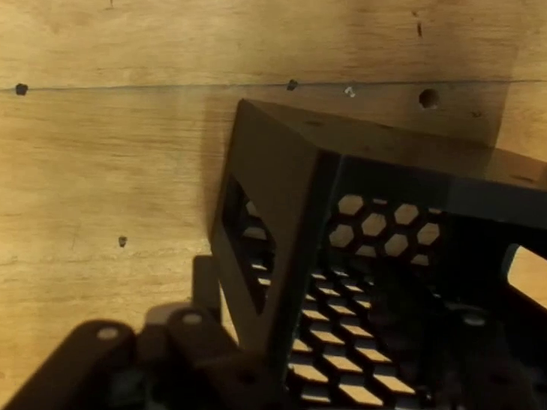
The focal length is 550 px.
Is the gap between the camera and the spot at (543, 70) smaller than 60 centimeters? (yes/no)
yes
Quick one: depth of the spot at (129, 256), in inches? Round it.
11 inches or so.
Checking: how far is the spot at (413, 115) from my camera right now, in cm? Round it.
Roughly 29 centimeters.
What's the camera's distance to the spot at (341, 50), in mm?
Maybe 270 millimeters.
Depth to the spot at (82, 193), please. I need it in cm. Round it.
26 centimeters from the camera.
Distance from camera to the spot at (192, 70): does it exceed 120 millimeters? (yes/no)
yes
